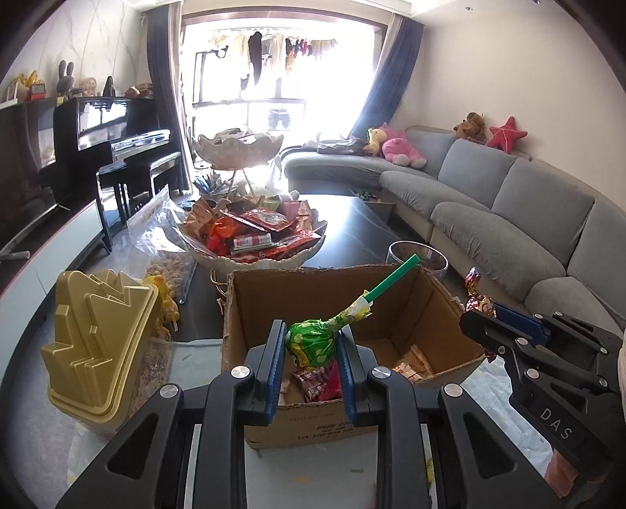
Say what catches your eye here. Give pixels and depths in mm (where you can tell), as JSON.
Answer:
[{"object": "green-wrapped lollipop", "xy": [313, 341], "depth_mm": 108}, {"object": "gold-lidded snack jar", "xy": [102, 337]}, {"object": "open cardboard box", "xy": [430, 320], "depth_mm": 265}]

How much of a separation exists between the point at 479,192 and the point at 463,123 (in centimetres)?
75.1

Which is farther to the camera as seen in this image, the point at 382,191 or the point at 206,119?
the point at 206,119

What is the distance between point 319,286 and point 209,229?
0.274m

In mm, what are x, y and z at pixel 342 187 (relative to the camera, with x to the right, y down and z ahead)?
(253, -610, 1776)

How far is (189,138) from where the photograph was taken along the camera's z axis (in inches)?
118.07

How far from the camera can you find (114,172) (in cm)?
132.9

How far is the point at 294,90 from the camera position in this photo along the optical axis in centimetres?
311.9

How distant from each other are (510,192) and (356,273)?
1.573 metres

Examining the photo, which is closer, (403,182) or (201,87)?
(403,182)

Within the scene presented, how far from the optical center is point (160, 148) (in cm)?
178.1

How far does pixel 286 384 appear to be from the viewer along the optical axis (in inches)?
11.10

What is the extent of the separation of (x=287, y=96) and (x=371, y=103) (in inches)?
69.91

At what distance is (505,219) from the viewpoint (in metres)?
1.146

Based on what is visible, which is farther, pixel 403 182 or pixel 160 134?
pixel 160 134

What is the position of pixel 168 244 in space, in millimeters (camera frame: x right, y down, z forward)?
(-273, -42, 405)

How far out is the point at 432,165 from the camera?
1.847 metres

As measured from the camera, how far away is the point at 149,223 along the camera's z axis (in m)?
0.368
